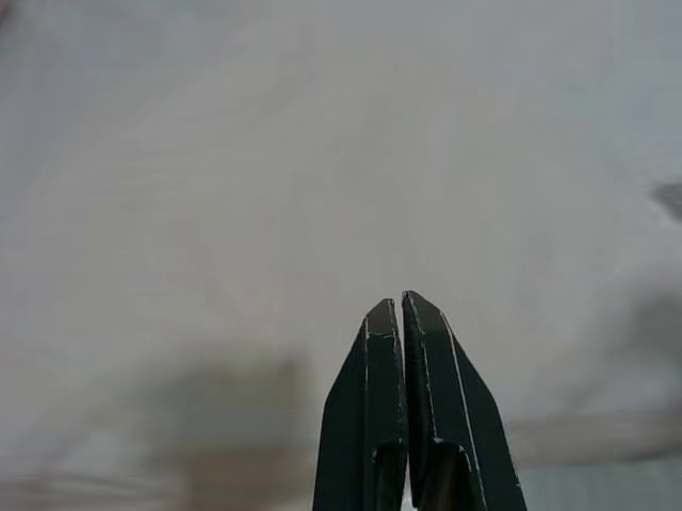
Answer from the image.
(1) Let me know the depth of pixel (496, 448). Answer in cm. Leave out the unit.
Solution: 6.7
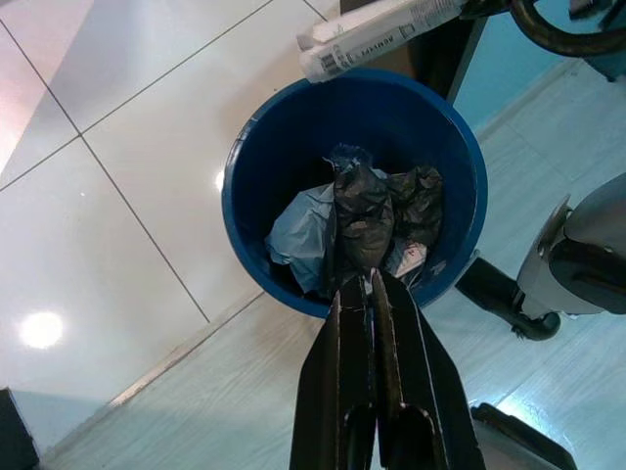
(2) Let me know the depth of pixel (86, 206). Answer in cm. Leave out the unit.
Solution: 77.9
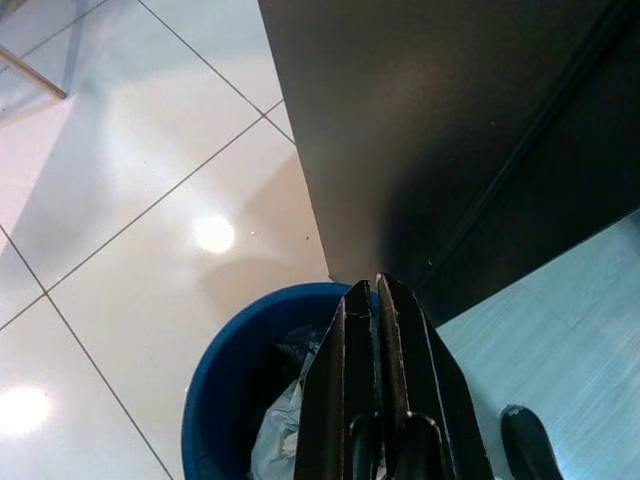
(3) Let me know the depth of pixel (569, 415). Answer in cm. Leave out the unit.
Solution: 65.9
